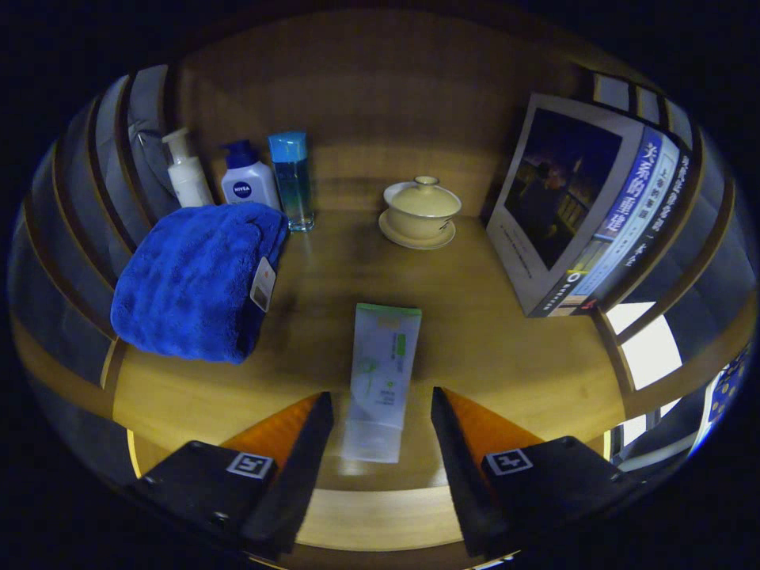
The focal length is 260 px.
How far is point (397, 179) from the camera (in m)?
0.333
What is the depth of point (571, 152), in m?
0.153
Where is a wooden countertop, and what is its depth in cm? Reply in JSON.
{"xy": [503, 364], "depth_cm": 22.9}
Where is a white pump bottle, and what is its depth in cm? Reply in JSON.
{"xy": [186, 172], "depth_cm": 23.0}
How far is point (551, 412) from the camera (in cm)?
19.2
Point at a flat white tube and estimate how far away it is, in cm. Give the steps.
Location: (381, 378)
Opposite edges: (350, 382), (409, 387)
Size in the image = √((409 − 350)² + (387 − 382)²) = 59 px
Real size ≈ 5.2 cm
Distance from the camera = focal length × real size ÷ size in the image = 260 × 5.2 ÷ 59 = 22.9 cm
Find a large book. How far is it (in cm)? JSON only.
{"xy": [566, 202], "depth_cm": 18.4}
